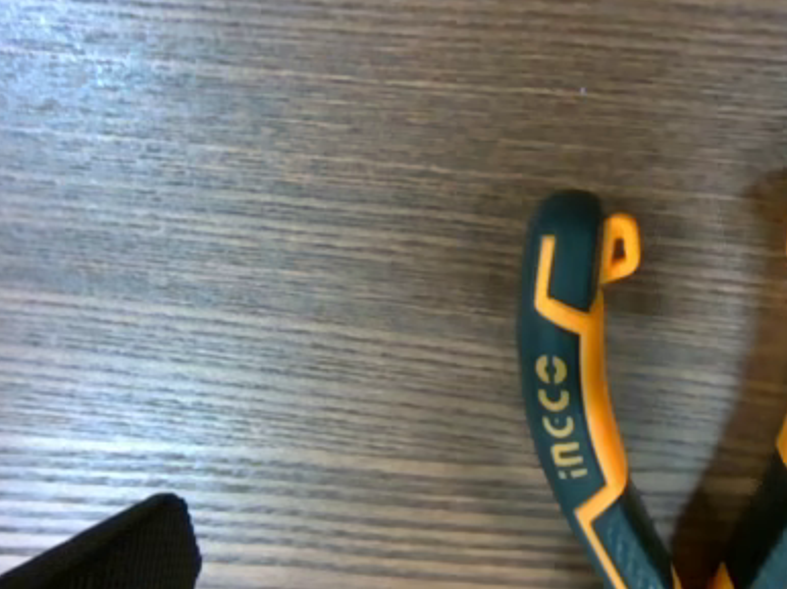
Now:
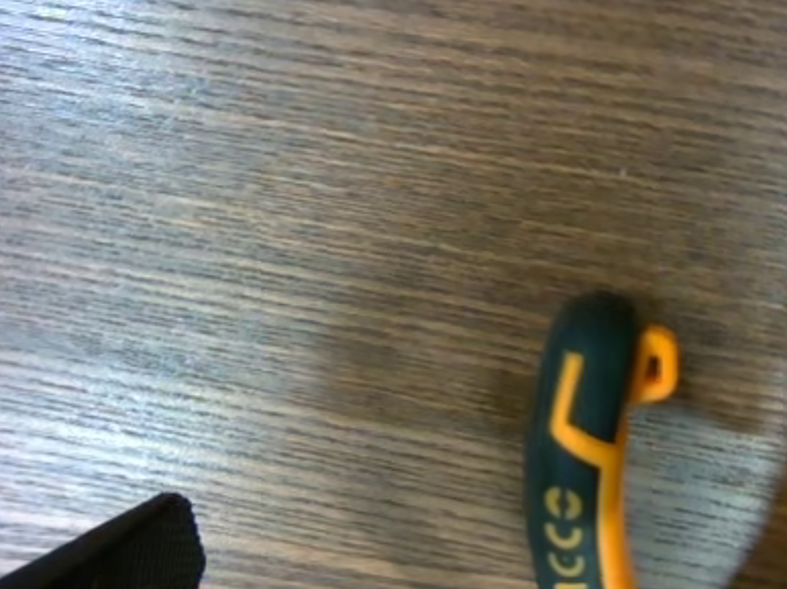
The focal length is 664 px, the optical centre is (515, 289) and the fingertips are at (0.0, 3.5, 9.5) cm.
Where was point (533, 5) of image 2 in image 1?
out of view
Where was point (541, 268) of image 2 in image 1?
[519, 180]
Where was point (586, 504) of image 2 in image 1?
[570, 368]
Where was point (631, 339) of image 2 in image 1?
[597, 223]
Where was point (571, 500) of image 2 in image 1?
[557, 365]
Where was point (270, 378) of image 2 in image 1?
[294, 299]
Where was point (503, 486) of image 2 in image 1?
[503, 381]
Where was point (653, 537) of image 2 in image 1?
[640, 418]
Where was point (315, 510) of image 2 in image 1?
[341, 417]
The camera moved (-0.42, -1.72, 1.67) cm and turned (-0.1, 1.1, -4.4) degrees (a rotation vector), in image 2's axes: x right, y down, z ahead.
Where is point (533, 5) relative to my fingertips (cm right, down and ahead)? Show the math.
In image 1: out of view, so can't triangulate
Depth ≈ 9.7 cm
Right of the camera = (x - centre x) × depth / focal length = (533 - 515) × 9.7 / 664 = 0.3 cm
Down from the camera = (y - centre y) × depth / focal length = (5 - 289) × 9.7 / 664 = -4.1 cm
Offset = (right, down, depth) - fingertips = (0.3, -4.1, 9.7) - (0.0, 3.5, 9.5) = (0.3, -7.6, 0.2) cm
Between the fingers? no
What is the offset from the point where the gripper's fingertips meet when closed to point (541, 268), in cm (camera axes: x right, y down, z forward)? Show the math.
In image 1: (519, 180)
Lens distortion: small
Corrected for the turn = (519, 180) rotated by (0.1, -1.1, 4.4) degrees = (515, 179)
Disparity in y = 179 - 268 = -89 px
Pixels from centre = 179 - 289 = -110 px
Depth = (focal length × move down - pixels from centre × move ahead) / disparity = (664 × (-1.72) - (-110) × 1.67) / (-89) = (-1142.08 - (-183.7)) / (-89) = -958.38 / (-89) = 10.8 cm
Right of the camera = (x - centre x) × depth / focal length = (541 - 515) × 10.8 / 664 = 0.4 cm
Down from the camera = (y - centre y) × depth / focal length = (268 - 289) × 10.8 / 664 = -0.3 cm
Offset = (right, down, depth) - fingertips = (0.4, -0.3, 10.8) - (0.0, 3.5, 9.5) = (0.4, -3.8, 1.3) cm
Between the fingers? no
